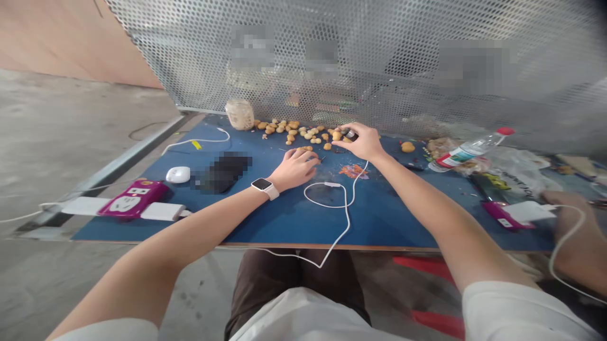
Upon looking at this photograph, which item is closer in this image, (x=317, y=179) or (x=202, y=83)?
(x=317, y=179)

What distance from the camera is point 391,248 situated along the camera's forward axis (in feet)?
1.070

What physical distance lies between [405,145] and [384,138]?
10.1 cm

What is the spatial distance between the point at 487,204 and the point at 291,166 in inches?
23.87

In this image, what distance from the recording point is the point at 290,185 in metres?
0.344

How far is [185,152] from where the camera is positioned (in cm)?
42.8

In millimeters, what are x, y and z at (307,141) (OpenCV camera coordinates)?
(25, -154, 553)

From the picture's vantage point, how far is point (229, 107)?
469 mm

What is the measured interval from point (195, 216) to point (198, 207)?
92 millimetres

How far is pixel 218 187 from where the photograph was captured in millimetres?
366

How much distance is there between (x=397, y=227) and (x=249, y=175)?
1.325 feet

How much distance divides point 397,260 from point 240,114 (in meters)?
1.449

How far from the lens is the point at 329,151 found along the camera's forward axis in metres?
0.528

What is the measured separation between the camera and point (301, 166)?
33.5cm

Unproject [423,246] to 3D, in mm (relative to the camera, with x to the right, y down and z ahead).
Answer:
(277, 221, 334)

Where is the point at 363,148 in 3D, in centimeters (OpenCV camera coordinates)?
(15.1, -7.5, 35.4)

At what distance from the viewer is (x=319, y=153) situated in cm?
51.5

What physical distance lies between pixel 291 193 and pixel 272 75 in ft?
1.900

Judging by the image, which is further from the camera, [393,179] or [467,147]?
[467,147]

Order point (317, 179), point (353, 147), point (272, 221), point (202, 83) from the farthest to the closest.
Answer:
point (202, 83), point (317, 179), point (353, 147), point (272, 221)

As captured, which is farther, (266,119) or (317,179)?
(266,119)

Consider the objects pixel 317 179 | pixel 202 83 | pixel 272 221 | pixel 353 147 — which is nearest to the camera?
pixel 272 221

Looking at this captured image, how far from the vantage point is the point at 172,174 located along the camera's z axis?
13.81 inches
